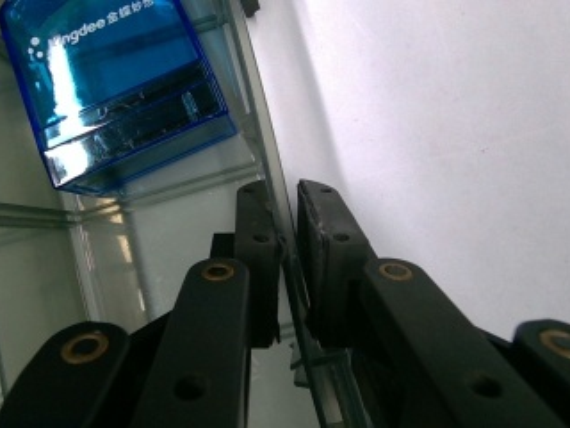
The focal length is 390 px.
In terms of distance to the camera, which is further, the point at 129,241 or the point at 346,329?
the point at 129,241

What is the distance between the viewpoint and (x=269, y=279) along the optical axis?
76mm

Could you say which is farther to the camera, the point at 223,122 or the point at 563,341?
the point at 223,122

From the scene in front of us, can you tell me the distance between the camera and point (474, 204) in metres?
0.114

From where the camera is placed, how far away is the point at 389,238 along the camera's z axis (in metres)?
0.114

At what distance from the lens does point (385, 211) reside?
11.5cm

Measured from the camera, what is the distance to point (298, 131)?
117mm

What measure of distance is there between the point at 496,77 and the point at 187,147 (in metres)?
0.091

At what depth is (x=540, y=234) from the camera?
0.370ft

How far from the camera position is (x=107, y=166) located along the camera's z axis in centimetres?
9.6

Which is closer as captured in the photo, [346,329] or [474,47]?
[346,329]

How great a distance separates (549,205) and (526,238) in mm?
11

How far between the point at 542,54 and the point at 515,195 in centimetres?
4.2

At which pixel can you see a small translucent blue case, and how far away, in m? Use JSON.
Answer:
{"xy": [116, 88], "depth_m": 0.096}

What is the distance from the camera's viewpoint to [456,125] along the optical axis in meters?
0.115

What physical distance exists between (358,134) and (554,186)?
5.6cm

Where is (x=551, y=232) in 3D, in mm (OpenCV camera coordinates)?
(74, 5, 113)

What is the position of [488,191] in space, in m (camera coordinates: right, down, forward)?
(0.058, -0.006, 0.114)
